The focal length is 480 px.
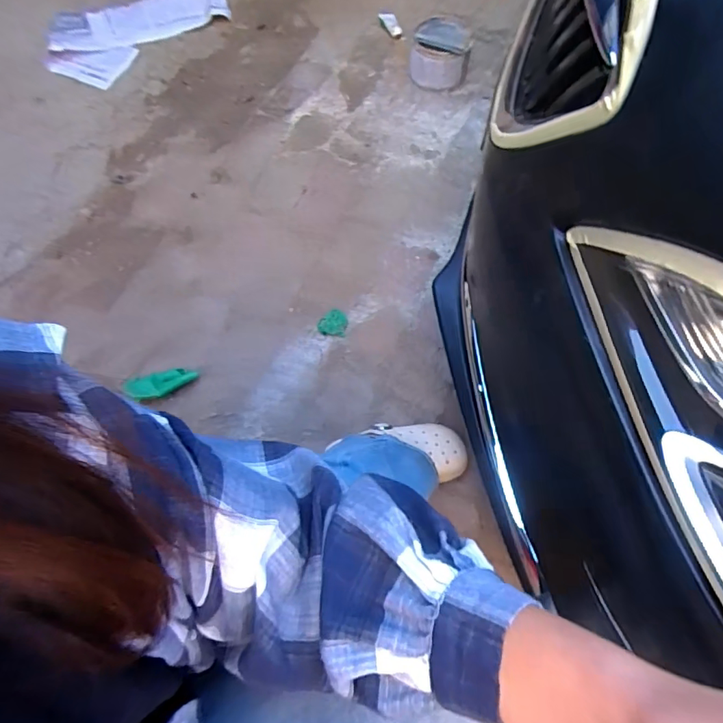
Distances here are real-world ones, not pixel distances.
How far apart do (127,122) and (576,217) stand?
131.9cm

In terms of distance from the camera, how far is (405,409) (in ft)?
3.139

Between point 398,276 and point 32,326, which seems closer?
point 32,326

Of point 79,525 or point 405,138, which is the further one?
point 405,138

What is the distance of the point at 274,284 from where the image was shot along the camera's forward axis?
1052 millimetres

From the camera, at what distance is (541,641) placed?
0.224 metres

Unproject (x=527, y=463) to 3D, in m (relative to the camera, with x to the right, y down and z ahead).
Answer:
(0.157, 0.096, 0.457)

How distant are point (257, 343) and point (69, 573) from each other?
82.4 cm

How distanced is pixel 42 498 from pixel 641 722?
243mm

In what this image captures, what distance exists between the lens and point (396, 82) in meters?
1.290

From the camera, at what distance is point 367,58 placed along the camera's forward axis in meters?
1.325

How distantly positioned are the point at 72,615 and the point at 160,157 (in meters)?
1.248

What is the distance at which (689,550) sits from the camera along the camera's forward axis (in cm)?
30.7

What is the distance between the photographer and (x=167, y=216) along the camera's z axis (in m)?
1.149

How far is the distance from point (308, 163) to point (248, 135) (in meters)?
0.198

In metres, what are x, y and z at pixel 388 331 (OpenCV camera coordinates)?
(0.056, -0.064, 1.006)

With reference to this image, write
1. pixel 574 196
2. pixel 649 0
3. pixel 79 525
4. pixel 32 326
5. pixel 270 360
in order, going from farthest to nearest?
pixel 270 360
pixel 574 196
pixel 649 0
pixel 32 326
pixel 79 525

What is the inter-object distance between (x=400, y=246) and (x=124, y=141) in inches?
31.89

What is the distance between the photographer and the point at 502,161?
0.494m

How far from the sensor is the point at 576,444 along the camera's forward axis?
0.412m

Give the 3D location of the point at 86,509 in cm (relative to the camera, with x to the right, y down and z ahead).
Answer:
(-11.9, 6.4, 20.9)

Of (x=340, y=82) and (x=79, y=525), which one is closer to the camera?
(x=79, y=525)

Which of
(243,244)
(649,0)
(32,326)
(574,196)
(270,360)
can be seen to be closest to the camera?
(32,326)
